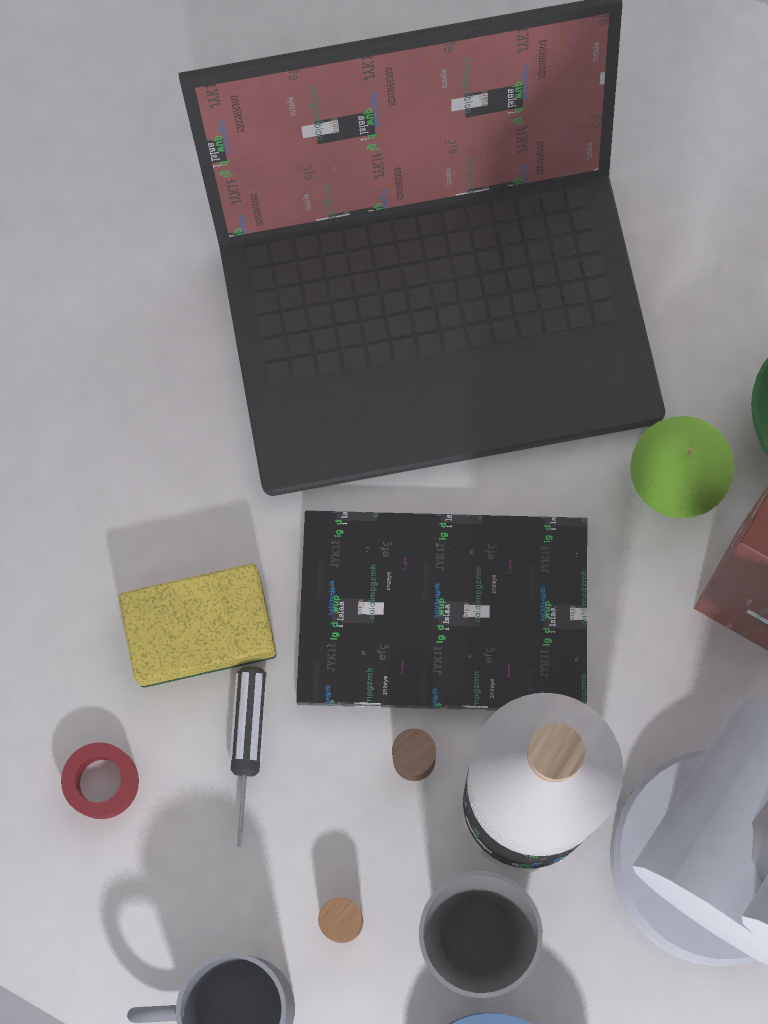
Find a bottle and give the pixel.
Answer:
(540, 781)

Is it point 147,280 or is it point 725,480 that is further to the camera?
point 147,280

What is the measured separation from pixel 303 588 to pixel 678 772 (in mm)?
293

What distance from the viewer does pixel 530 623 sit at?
1.276 meters

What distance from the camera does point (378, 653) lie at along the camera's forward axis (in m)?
1.273

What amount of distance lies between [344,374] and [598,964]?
459 mm

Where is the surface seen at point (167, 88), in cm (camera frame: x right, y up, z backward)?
(-17.0, 33.2, -140.5)

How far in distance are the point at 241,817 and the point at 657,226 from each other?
0.542 m

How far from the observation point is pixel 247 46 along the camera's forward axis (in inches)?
55.65

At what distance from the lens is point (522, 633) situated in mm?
1275

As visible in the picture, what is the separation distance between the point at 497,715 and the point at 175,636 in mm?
312

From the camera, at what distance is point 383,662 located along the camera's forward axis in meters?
1.271

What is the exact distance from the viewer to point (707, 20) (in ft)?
4.629

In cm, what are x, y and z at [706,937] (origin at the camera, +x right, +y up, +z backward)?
(21.5, -28.4, -119.6)

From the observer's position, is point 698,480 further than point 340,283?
No

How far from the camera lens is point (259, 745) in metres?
1.256

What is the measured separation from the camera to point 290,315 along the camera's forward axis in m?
1.340
